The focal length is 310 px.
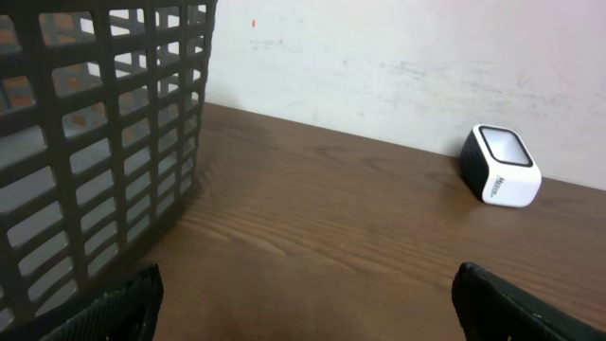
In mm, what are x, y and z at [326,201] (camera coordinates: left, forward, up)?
(-28, 416, -41)

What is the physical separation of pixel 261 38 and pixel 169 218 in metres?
0.390

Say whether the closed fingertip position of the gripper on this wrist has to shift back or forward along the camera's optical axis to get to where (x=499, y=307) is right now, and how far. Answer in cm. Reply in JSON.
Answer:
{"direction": "back", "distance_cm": 2.0}

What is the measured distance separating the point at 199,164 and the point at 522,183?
47.9cm

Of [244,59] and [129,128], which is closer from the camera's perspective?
[129,128]

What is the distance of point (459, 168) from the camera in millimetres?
571

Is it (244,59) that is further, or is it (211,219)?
(244,59)

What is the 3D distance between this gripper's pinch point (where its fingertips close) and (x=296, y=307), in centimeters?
20.0

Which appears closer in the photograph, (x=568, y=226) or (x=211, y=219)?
(x=211, y=219)

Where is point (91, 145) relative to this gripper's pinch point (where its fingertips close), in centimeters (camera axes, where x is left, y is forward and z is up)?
(11.9, 7.6, 4.8)

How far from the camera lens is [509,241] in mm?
409

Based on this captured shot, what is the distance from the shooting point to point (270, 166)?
468 millimetres

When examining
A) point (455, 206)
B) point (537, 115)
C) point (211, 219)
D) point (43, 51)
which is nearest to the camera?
point (43, 51)

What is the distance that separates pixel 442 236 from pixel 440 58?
0.316m

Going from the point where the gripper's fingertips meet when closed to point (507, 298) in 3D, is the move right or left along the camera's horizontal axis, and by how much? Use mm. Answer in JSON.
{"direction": "right", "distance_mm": 49}

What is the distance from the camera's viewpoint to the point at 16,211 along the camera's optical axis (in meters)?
0.143

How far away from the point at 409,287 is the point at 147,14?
1.051 ft

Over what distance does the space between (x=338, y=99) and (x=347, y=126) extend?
0.057 m

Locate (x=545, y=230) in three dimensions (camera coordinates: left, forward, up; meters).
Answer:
(-0.350, 0.443, -0.087)

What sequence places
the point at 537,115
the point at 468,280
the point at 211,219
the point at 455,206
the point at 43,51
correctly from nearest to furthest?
1. the point at 468,280
2. the point at 43,51
3. the point at 211,219
4. the point at 455,206
5. the point at 537,115

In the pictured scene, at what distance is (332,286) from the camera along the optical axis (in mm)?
300

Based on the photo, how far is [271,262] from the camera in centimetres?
31.2

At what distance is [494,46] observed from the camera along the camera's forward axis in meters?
0.509

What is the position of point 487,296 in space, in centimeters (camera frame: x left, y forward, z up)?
(-4.8, 8.0, -3.3)

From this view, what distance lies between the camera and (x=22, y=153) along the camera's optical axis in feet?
0.455

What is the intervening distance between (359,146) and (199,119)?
13.81 inches

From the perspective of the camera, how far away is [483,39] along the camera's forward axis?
506 mm
